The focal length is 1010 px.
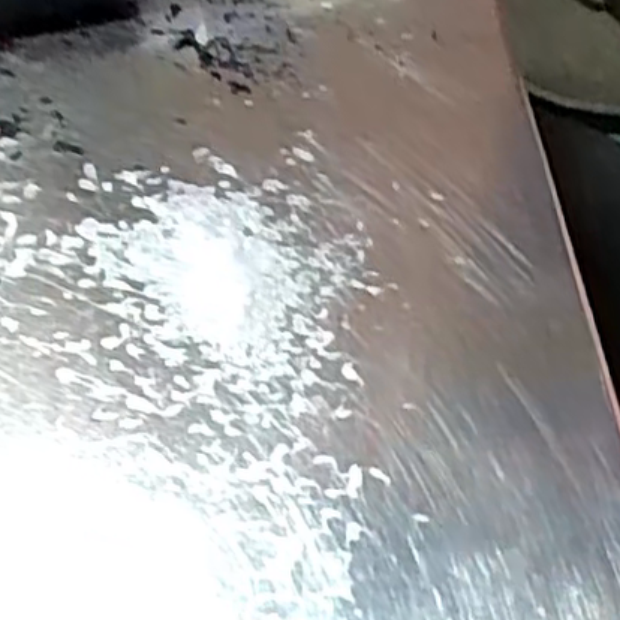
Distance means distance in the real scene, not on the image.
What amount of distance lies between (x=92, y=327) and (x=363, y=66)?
0.357 ft

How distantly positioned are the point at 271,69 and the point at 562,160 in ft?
0.340

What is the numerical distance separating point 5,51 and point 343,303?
123 millimetres

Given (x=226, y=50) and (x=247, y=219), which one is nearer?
(x=247, y=219)

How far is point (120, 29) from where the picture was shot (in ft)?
0.944

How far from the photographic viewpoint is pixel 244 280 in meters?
0.240

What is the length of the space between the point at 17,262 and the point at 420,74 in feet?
0.409

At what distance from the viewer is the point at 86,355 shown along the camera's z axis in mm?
240

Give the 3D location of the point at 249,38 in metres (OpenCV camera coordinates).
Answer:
(-0.017, -0.078, 0.289)

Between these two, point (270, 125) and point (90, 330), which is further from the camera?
point (270, 125)

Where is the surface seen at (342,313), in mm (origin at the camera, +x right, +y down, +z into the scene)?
(8, 1, 238)

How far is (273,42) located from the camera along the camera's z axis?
290 mm

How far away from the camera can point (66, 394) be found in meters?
0.242

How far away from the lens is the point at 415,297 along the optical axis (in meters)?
0.242

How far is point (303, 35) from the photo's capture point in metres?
0.291

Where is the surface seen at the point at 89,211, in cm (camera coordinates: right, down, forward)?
(-5.5, -2.4, 25.1)

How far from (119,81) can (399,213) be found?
8.7cm

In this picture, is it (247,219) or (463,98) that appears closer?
(247,219)

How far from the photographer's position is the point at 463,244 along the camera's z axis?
252mm

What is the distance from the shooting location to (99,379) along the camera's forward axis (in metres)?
0.240

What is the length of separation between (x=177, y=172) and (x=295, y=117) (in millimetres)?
37
